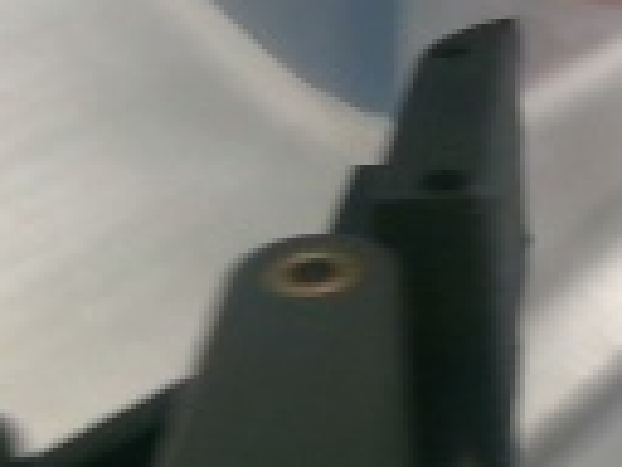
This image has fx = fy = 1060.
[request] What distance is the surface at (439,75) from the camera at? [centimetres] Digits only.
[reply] 10.2
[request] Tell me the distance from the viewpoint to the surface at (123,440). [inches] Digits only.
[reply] 3.0
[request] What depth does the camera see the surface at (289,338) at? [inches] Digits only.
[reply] 2.8
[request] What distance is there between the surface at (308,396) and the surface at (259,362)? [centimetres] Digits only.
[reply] 0.5
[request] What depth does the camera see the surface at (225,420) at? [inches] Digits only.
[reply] 2.6
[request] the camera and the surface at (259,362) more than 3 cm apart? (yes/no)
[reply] yes
